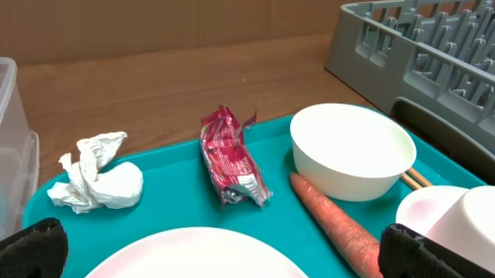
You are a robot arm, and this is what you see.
**What width must the gripper clear to close on the bowl @ (355, 150) (cm)? No need to be exact.**
around 11 centimetres

**Estimate the real-world distance between the tray @ (179, 204) and the red crinkled snack wrapper @ (237, 181). Measure in cm. No need to be exact.**
around 6 centimetres

**Looking at this photo, what's the depth of the tray @ (179, 204) (cm)? No need to be exact.**
around 31 centimetres

**Range to the bowl @ (355, 150) (cm)? No need to be exact.**
around 35 centimetres

